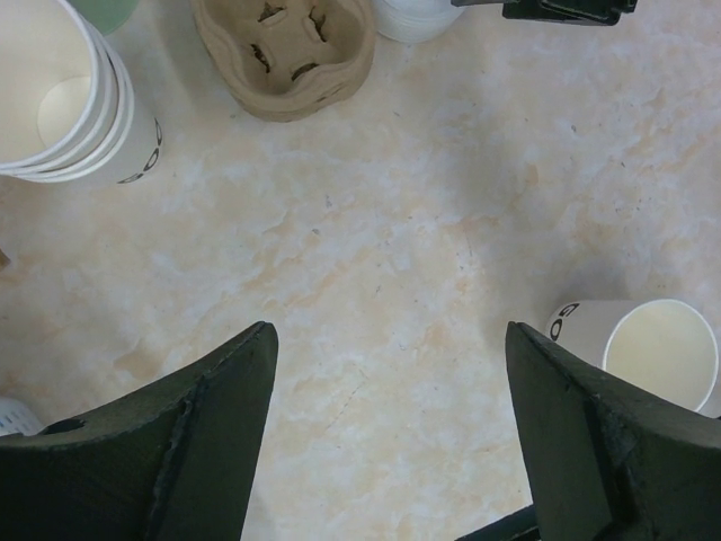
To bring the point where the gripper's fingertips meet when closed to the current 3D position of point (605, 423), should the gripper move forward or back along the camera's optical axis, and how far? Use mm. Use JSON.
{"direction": "back", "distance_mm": 70}

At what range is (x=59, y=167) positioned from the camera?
0.817 ft

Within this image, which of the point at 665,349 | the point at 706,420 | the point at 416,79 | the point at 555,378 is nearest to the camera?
the point at 706,420

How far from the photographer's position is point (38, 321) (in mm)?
375

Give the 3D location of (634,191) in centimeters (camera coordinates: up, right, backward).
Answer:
(7.2, 24.7, -42.2)

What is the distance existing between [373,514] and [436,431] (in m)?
0.09

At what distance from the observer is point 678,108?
0.42m

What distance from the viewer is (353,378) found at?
40.2 centimetres

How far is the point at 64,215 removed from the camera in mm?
374

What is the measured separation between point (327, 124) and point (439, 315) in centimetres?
18.1

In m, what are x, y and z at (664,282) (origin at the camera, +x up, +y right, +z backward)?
(-0.011, 0.279, -0.429)

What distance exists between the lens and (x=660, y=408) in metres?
0.08

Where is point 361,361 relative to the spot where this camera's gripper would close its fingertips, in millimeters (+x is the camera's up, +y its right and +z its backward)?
(-55, -8, -254)

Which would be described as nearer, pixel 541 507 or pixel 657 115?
pixel 541 507

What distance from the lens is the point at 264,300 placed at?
0.39 meters

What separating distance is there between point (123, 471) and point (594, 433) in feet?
0.24

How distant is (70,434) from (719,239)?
1.725 ft

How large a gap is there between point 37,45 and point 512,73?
335 mm

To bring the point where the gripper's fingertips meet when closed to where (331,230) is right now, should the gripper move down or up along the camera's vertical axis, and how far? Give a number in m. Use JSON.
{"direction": "up", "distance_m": 0.052}

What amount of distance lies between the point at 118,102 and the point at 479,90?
27.5 cm

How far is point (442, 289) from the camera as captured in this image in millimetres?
407

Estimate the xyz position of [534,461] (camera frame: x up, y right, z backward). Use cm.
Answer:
(-4.7, 4.3, -11.8)

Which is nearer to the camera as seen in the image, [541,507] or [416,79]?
[541,507]

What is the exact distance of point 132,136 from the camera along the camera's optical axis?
286 millimetres

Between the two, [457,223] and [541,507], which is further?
[457,223]

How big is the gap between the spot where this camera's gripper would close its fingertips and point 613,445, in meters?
0.08

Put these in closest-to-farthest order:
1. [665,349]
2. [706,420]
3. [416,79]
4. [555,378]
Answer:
1. [706,420]
2. [555,378]
3. [665,349]
4. [416,79]
